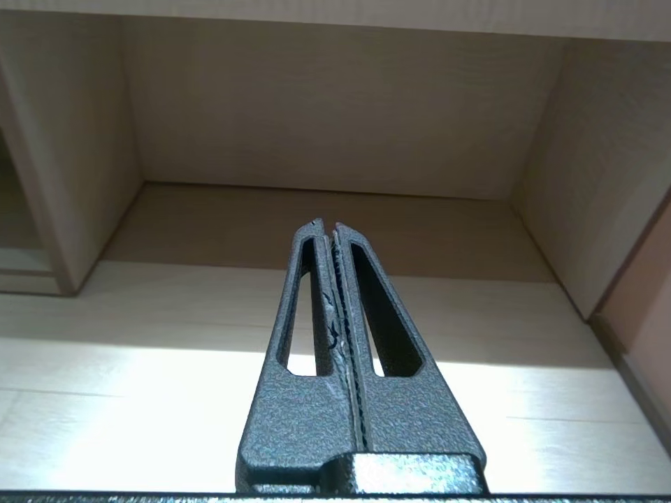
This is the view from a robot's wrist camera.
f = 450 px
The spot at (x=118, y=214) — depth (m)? Roughly 1.181 m
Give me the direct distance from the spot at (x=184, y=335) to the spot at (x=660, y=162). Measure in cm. Roughly 96.5 cm
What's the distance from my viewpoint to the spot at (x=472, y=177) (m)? Roughly 1.417 m
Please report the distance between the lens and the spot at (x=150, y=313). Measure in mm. Roughly 970 mm
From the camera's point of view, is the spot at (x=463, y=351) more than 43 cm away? Yes
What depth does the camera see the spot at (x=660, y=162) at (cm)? Roughly 87.2 cm
